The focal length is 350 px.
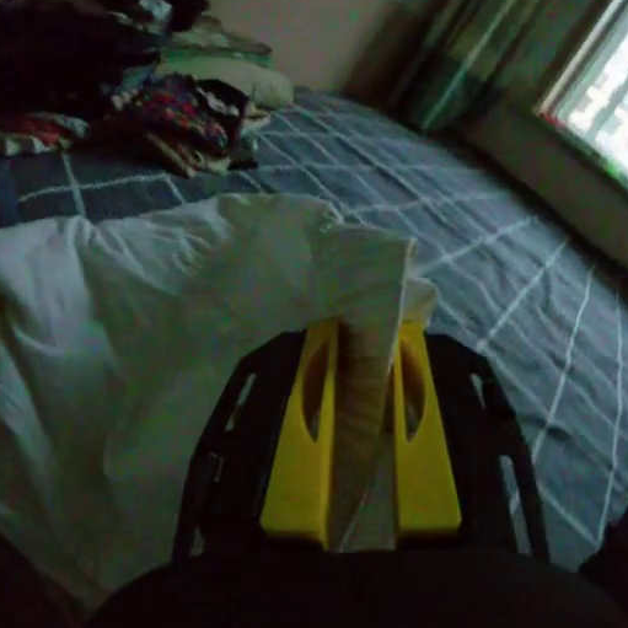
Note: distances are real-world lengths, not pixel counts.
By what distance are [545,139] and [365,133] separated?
1.140m

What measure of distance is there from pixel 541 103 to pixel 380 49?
3.143 feet

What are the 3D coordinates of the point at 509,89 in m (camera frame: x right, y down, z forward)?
(1.072, -1.342, 1.561)

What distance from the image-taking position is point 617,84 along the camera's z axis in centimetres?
130.0

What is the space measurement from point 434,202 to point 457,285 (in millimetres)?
409

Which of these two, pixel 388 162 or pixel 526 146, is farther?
pixel 526 146

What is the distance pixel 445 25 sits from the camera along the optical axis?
1.421 metres

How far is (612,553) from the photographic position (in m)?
0.318

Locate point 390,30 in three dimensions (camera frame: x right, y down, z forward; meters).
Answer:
(0.332, -1.528, 1.474)

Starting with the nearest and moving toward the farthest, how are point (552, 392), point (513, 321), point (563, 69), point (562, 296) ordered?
point (552, 392)
point (513, 321)
point (562, 296)
point (563, 69)

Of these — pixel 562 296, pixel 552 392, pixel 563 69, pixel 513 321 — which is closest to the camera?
pixel 552 392

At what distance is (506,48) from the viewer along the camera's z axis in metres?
1.406

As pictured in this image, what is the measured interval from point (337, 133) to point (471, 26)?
115.5 cm

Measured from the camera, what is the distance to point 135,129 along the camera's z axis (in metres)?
0.589

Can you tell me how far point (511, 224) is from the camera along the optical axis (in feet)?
3.927

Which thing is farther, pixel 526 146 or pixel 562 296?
pixel 526 146

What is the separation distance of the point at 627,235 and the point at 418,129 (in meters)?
1.307

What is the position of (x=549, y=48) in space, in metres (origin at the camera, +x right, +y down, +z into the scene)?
(1.233, -1.538, 1.308)

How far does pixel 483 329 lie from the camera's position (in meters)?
0.651

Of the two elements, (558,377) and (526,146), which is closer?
(558,377)

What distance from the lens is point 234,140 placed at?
68.8 centimetres

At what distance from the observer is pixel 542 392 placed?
584 millimetres

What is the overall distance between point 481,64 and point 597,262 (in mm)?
1266
